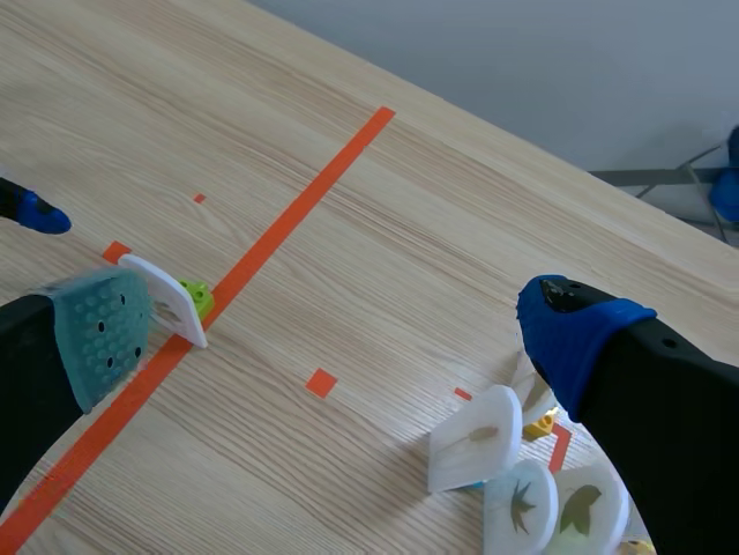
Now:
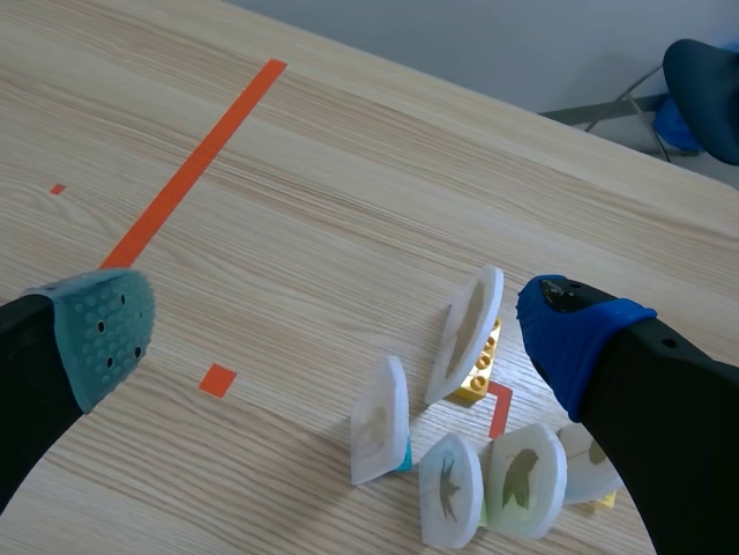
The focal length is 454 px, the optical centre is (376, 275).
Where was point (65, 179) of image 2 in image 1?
[206, 191]
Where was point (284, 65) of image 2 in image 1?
[393, 113]
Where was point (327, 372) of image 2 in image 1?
[413, 391]
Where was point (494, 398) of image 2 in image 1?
[555, 437]
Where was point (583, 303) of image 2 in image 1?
on the gripper
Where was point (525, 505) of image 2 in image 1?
[585, 533]
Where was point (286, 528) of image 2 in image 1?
[369, 520]
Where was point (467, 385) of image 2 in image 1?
[535, 422]
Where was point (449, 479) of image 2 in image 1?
[523, 498]
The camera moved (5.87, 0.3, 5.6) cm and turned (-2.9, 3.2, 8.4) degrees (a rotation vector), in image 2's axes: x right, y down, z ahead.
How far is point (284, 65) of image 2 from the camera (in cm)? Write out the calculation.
Match in image 1: (393, 113)
Lens distortion: small
With the camera's turn undone = (393, 113) rotated by (2.9, -3.2, -8.4) degrees = (342, 88)
Shift in x = 342 − 284 = 58 px
Pixels from centre = 342 − 376 = -34 px
Depth = (focal length × move right − pixels from centre × move ahead) ÷ shift = (454 × 5.87 − (-34) × 5.6) ÷ 58 = (2664.98 − (-190.4)) ÷ 58 = 2855.38 ÷ 58 = 49.2 cm
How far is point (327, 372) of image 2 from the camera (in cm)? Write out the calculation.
Match in image 1: (413, 391)
Lens distortion: small
With the camera's turn undone = (413, 391) rotated by (2.9, -3.2, -8.4) degrees = (402, 362)
Shift in x = 402 − 327 = 75 px
Pixels from centre = 402 − 376 = 26 px
Depth = (focal length × move right − pixels from centre × move ahead) ÷ shift = (454 × 5.87 − 26 × 5.6) ÷ 75 = (2664.98 − 145.6) ÷ 75 = 2519.38 ÷ 75 = 33.6 cm
